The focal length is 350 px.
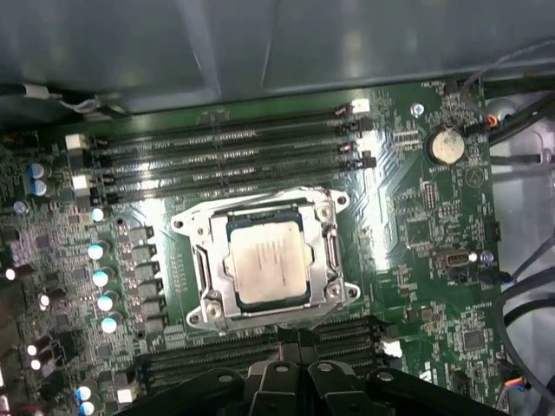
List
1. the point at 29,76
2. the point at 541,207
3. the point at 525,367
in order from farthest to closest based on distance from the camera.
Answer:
the point at 541,207 > the point at 525,367 > the point at 29,76

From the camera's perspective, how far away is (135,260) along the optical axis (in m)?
0.19

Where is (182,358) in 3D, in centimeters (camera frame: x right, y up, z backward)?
(-5.5, -8.5, -20.0)

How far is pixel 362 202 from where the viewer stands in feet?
0.68

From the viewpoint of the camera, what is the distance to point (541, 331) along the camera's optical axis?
0.24 meters

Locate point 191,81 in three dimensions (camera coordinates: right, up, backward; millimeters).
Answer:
(-40, 63, -163)

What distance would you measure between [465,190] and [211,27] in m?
0.18

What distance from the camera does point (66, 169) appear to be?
0.19 m

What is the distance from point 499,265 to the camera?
0.22m

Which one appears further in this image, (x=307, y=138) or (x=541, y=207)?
(x=541, y=207)

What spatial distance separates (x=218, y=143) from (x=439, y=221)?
0.464ft

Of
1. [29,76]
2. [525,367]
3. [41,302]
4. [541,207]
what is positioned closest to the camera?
[29,76]

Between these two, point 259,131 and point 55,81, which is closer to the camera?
point 55,81

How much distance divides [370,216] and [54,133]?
0.611 feet

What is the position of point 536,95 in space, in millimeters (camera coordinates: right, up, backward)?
(175, 79, -228)

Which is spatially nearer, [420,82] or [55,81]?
[55,81]

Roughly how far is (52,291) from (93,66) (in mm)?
125

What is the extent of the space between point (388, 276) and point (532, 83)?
0.16 m

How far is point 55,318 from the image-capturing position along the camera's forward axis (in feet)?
0.64

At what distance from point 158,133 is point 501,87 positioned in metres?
0.22

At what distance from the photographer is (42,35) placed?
105mm

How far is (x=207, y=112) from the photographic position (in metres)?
0.19

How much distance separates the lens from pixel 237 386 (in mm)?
105
